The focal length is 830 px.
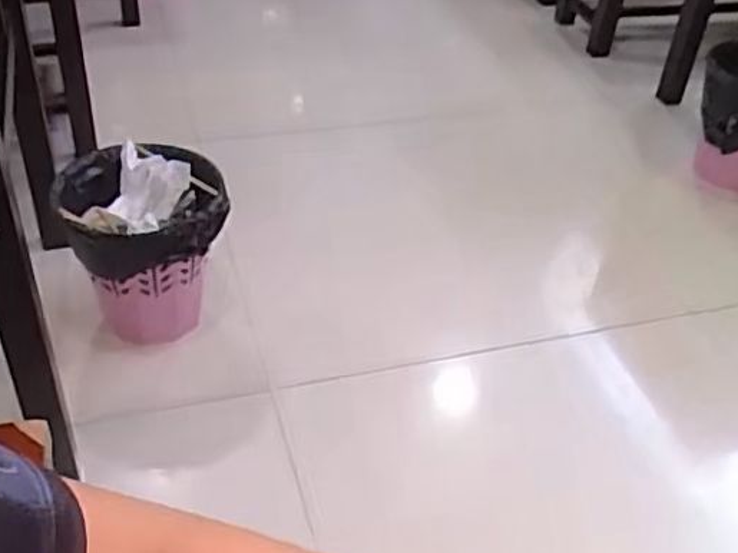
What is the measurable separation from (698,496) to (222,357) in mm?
1008

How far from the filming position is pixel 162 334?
4.971 feet

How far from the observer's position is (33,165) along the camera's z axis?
1.692 meters

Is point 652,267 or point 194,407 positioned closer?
point 194,407

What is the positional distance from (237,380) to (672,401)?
893mm

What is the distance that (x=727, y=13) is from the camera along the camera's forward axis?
252.9 cm

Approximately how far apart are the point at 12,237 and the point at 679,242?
4.670ft

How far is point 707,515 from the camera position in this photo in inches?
66.17

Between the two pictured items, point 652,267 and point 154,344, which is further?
point 652,267

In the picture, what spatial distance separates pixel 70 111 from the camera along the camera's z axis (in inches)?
83.91

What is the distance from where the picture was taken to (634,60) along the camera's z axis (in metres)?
2.624

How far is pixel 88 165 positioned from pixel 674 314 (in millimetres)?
1126

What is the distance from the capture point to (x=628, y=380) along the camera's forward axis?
1.665m

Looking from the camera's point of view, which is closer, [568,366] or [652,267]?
[568,366]

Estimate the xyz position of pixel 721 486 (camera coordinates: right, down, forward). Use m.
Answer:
(0.712, 0.424, 1.685)

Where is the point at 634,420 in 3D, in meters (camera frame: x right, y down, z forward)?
(0.539, 0.293, 1.693)

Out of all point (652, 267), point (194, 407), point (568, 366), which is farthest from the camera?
point (652, 267)

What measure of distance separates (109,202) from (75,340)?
26.1 cm

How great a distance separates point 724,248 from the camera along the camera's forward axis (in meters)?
1.769

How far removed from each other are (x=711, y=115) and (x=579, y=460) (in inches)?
35.11

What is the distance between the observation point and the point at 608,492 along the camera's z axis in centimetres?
170.6

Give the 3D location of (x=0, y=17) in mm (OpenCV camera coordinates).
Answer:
(-698, -490, 1552)

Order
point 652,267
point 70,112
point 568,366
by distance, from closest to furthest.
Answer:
point 568,366 < point 652,267 < point 70,112
